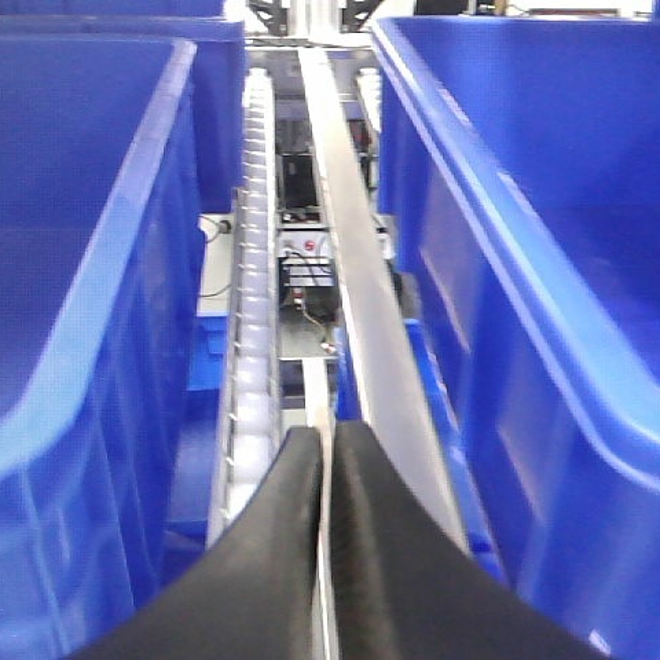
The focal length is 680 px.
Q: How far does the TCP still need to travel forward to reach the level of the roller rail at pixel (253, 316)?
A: 36.4 centimeters
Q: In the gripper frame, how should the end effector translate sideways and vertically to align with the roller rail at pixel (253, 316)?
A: 5.2 centimeters to the left, 12.6 centimeters down
